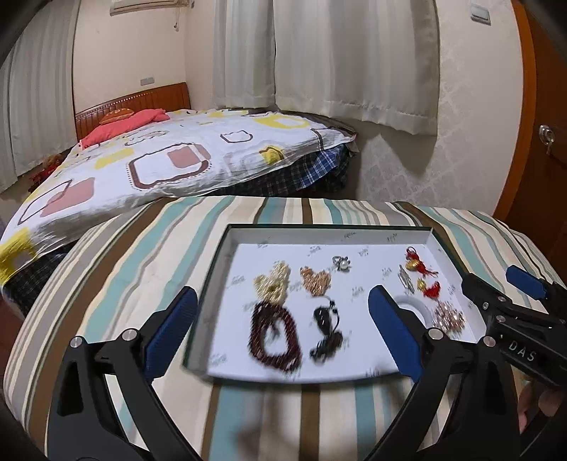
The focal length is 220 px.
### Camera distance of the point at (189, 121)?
46.0 inches.

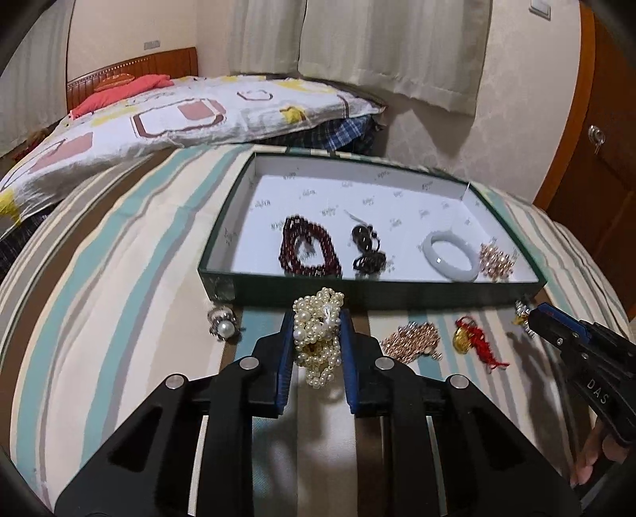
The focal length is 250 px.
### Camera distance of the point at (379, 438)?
4.3 inches.

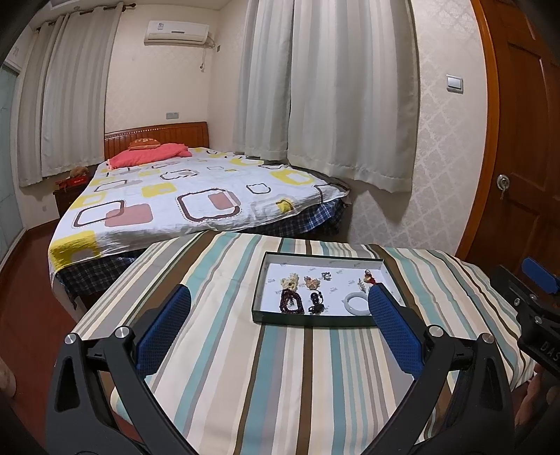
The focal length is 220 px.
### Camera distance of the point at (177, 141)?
92.2 inches.

